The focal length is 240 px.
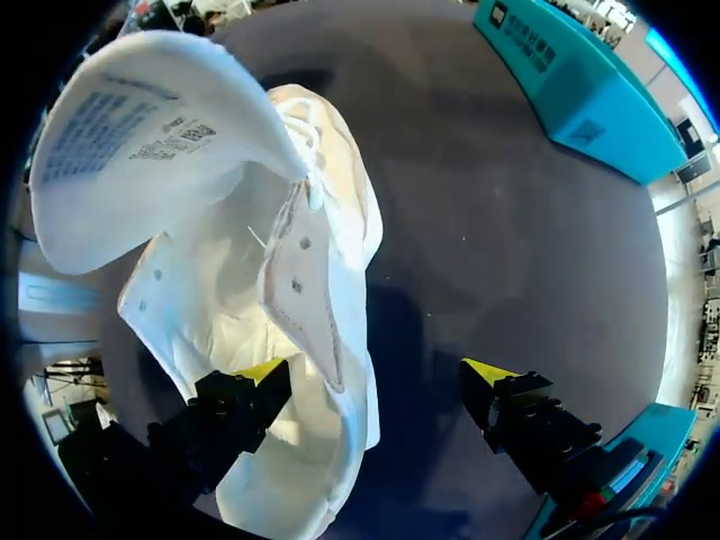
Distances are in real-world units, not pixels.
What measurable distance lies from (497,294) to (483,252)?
35 millimetres

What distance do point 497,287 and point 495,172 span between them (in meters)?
0.10

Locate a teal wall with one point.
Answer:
(575, 90)

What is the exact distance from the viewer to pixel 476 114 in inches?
7.50

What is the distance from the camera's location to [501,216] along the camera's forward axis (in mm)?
176

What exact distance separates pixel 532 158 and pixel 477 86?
115mm

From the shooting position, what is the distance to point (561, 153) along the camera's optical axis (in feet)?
0.61

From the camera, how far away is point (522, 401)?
2.41 inches

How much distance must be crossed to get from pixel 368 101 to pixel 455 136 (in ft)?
0.30

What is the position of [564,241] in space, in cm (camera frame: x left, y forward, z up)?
(-18.2, 17.4, 3.4)

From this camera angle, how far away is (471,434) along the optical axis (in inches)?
6.04

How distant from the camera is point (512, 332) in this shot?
16.4 cm

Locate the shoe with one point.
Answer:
(281, 281)

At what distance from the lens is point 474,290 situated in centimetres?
16.8

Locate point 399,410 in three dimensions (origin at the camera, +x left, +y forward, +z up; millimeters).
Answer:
(-18, 158, -101)

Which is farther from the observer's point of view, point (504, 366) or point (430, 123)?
point (430, 123)

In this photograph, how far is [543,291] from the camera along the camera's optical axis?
0.551ft

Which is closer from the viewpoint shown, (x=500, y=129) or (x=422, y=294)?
(x=422, y=294)
